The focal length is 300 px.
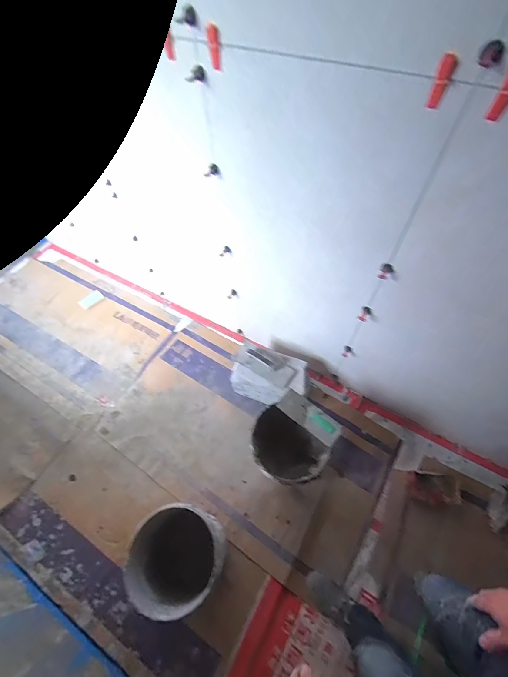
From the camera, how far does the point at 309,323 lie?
4.208 feet

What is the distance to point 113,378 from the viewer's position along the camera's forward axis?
163.0cm

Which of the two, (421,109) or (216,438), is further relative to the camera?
(216,438)

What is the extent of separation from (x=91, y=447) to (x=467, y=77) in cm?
174.6

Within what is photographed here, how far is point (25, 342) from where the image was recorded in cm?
181.8

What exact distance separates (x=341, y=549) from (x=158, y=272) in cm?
160.0

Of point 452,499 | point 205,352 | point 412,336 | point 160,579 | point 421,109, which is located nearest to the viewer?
point 421,109

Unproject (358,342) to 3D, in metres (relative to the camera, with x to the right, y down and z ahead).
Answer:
(0.426, 0.017, 1.209)

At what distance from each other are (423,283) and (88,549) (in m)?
1.629

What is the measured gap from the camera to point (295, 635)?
108.5cm

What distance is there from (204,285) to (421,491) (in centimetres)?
137.2

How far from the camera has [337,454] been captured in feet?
4.559

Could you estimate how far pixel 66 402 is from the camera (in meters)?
1.554

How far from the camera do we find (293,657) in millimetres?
1058

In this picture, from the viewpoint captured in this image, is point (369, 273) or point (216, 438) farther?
point (216, 438)

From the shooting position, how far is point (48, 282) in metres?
2.060

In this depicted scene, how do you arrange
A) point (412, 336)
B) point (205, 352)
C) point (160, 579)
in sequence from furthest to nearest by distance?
point (205, 352) → point (412, 336) → point (160, 579)

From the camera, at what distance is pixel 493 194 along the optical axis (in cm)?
58.0

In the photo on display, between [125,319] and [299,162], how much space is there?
1431mm

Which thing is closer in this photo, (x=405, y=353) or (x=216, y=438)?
(x=405, y=353)

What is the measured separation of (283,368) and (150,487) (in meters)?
0.812

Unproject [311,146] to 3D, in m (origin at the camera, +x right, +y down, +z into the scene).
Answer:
(0.139, -0.462, 0.711)

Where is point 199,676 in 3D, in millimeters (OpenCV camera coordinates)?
(-191, 1184, 1034)
